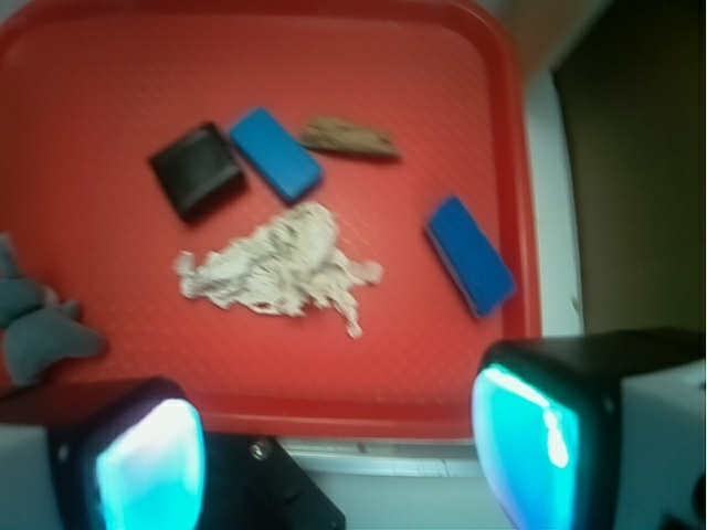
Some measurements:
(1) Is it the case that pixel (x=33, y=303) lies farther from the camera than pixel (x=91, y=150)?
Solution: no
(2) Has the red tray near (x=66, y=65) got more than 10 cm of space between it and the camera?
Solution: yes
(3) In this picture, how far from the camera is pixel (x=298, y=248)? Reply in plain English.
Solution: Along the camera's viewing axis, pixel (x=298, y=248) is 22.7 cm out.
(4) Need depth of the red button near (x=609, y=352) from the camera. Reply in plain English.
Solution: I can't see the red button here.
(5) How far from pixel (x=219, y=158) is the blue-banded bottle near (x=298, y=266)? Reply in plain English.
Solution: This photo doesn't show any blue-banded bottle.
